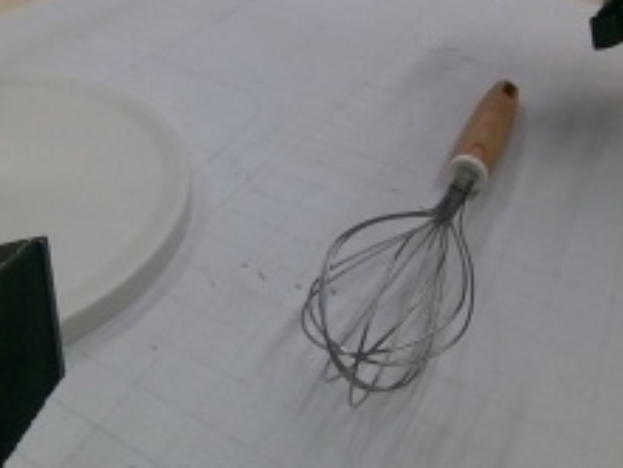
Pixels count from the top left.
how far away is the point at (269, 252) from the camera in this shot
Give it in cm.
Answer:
The point at (269, 252) lies at roughly 26.9 centimeters from the camera.
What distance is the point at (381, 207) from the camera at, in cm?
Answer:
The point at (381, 207) is at a depth of 30.2 centimeters.
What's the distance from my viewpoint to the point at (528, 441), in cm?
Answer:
The point at (528, 441) is at a depth of 21.0 centimeters.
